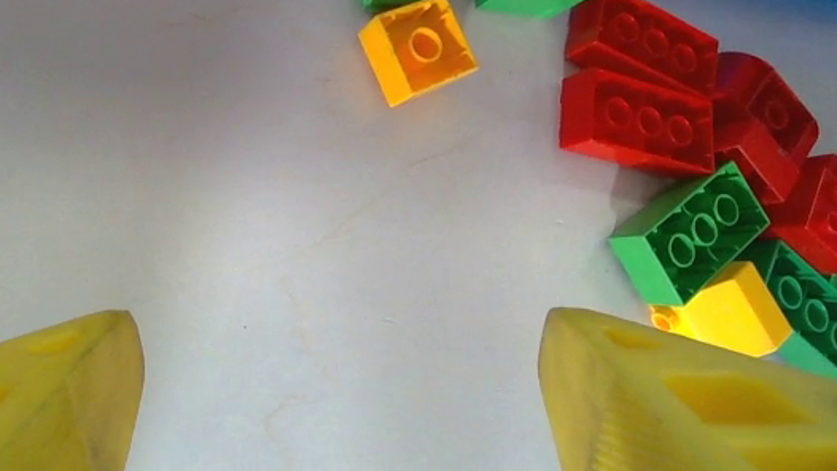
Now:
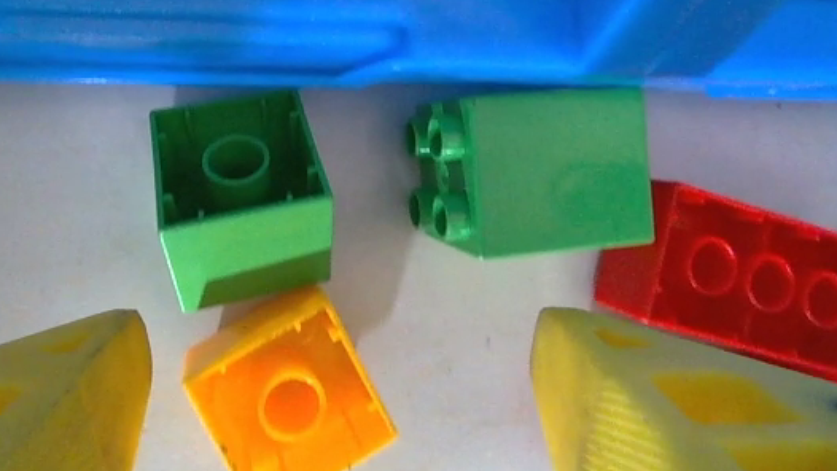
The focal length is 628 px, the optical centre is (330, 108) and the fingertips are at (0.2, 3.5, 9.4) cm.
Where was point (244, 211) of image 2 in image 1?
out of view
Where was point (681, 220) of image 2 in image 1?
[610, 0]
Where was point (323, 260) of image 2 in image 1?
out of view
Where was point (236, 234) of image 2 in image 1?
out of view
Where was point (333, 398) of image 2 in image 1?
[443, 46]
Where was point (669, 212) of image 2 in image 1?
out of view
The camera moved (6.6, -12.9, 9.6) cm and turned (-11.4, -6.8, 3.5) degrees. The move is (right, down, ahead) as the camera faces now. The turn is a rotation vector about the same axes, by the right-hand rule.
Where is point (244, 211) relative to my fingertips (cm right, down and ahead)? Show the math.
In image 1: out of view, so can't triangulate
Depth by eye: about 11.2 cm
Right of the camera = (x - centre x) * depth / focal length = (244 - 330) * 11.2 / 628 = -1.5 cm
Down from the camera = (y - centre y) * depth / focal length = (211 - 108) * 11.2 / 628 = 1.8 cm
Offset = (right, down, depth) - fingertips = (-1.5, 1.8, 11.2) - (0.2, 3.5, 9.4) = (-1.7, -1.7, 1.8) cm
Between the fingers? no
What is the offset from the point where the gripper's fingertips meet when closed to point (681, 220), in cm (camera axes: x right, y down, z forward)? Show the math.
In image 1: (610, 0)
Lens distortion: small
Without the rotation = (610, 0) rotated by (11.4, 6.8, -3.5) degrees = (714, -169)
Disparity in y = -169 - 220 = -389 px
Pixels from centre = -169 - 108 = -277 px
Depth = (focal length * move down - pixels from centre * move ahead) / disparity = (628 * (-12.9) - (-277) * 9.6) / (-389) = (-8101.2 - (-2659.2)) / (-389) = -5442 / (-389) = 14.0 cm
Right of the camera = (x - centre x) * depth / focal length = (681 - 330) * 14.0 / 628 = 7.8 cm
Down from the camera = (y - centre y) * depth / focal length = (220 - 108) * 14.0 / 628 = 2.5 cm
Offset = (right, down, depth) - fingertips = (7.8, 2.5, 14.0) - (0.2, 3.5, 9.4) = (7.6, -1.0, 4.6) cm
Between the fingers? no
